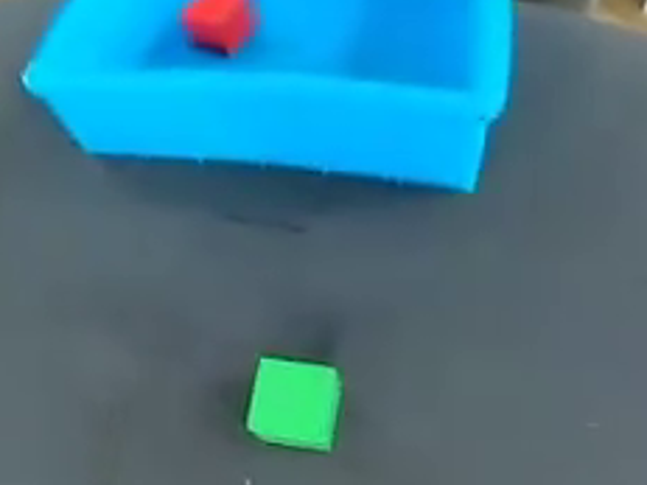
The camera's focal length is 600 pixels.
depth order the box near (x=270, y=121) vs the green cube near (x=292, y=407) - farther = the box
